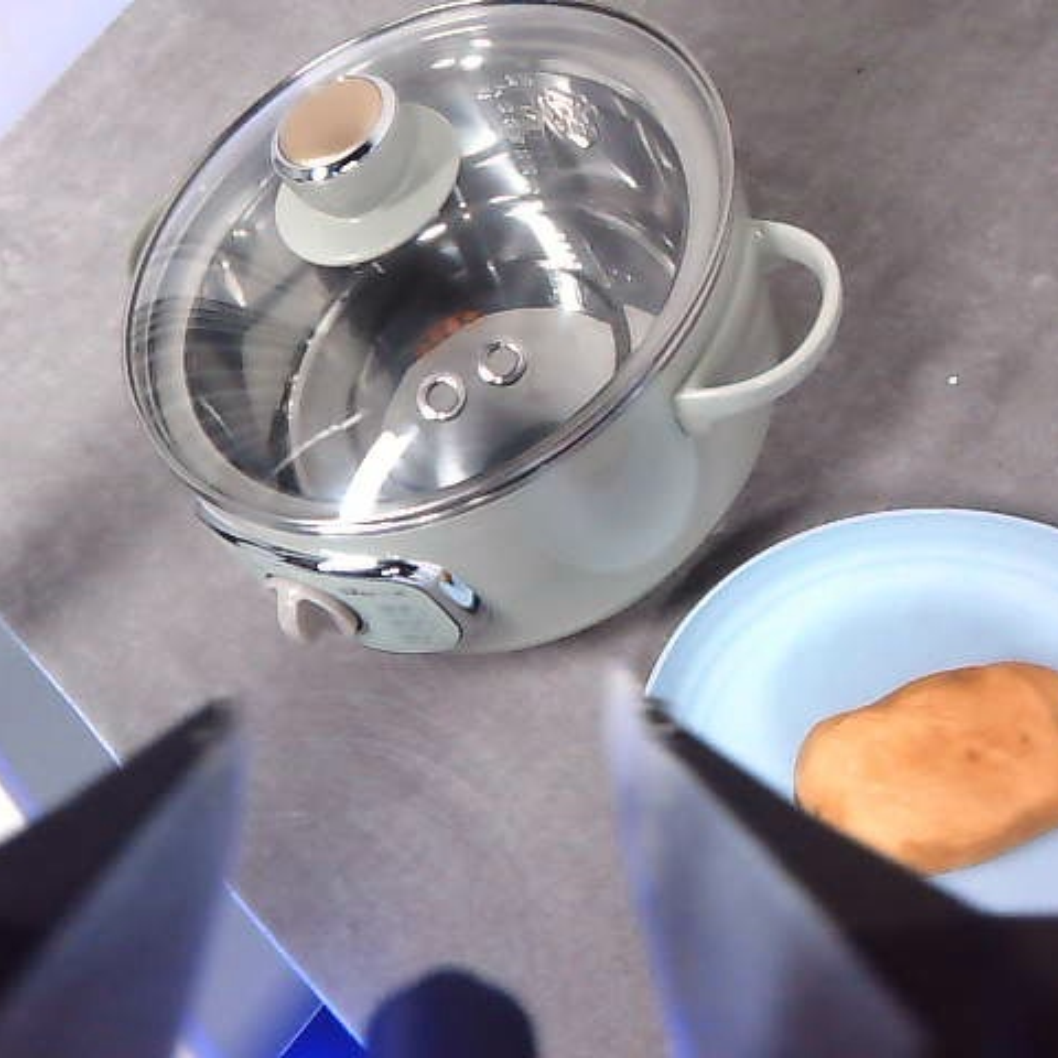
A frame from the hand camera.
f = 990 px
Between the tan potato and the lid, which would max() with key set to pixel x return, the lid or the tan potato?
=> the tan potato
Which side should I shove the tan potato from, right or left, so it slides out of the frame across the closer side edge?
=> left
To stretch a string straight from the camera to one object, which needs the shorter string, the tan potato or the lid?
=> the tan potato
